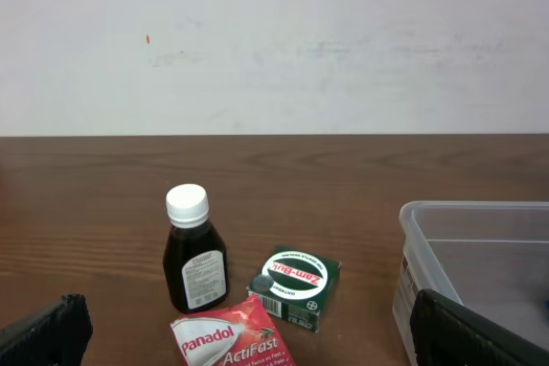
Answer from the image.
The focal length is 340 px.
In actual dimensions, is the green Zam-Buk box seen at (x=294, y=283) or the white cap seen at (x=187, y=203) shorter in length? white cap
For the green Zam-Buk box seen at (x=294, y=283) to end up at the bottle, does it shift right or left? left
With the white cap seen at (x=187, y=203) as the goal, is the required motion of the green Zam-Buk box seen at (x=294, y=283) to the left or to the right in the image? left
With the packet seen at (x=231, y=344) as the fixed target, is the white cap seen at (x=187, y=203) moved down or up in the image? down
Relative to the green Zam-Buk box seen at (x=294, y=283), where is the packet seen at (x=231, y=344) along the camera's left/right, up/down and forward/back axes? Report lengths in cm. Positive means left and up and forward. (5.0, -2.5, -5.5)
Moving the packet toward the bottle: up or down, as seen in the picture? up
